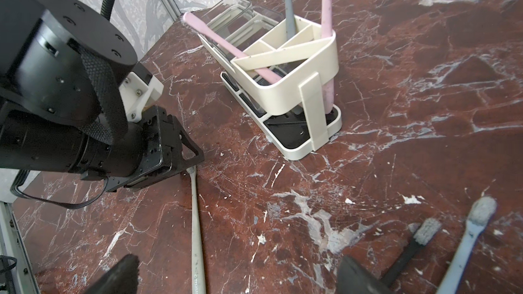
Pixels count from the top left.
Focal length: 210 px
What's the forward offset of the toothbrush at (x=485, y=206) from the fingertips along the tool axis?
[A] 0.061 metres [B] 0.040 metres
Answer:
A
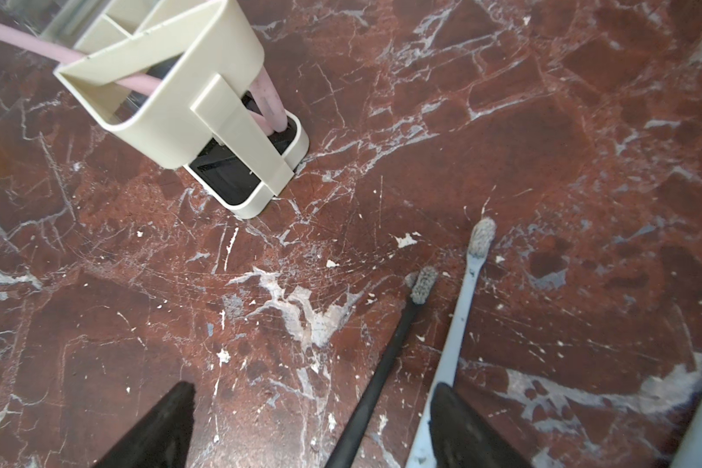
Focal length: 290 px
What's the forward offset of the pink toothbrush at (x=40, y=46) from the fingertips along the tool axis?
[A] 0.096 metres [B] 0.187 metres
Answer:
A
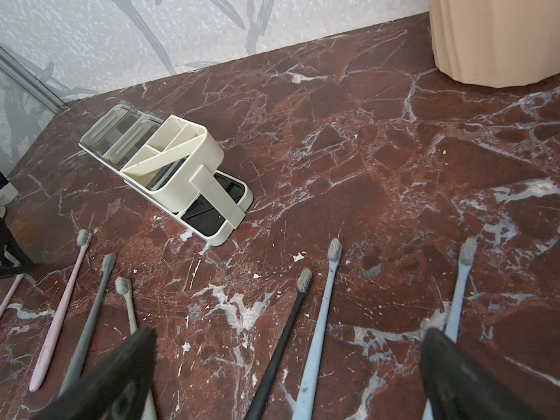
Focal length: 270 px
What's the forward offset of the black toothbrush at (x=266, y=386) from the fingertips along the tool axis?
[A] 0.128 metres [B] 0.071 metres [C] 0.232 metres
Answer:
B
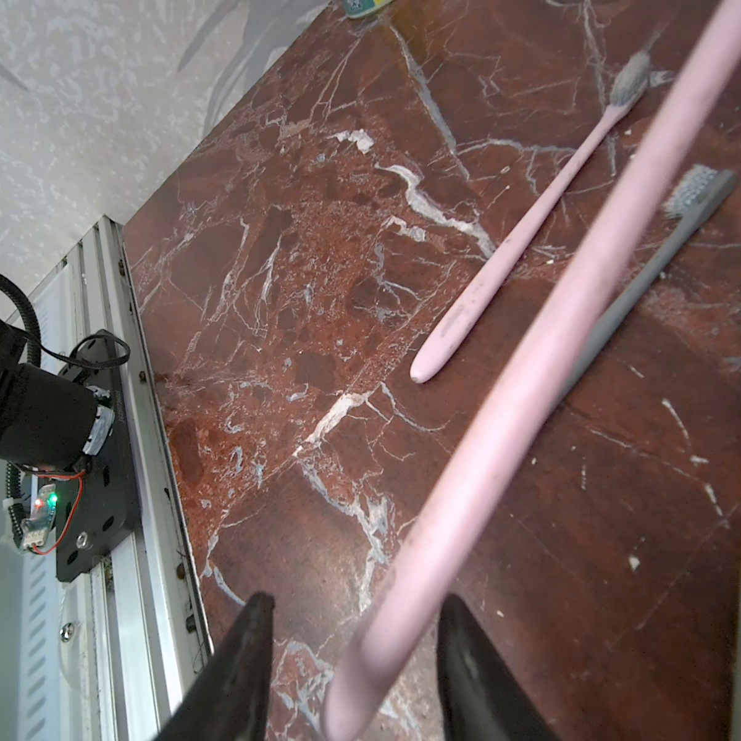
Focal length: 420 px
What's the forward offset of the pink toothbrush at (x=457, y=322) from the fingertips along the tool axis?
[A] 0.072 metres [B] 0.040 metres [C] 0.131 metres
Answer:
C
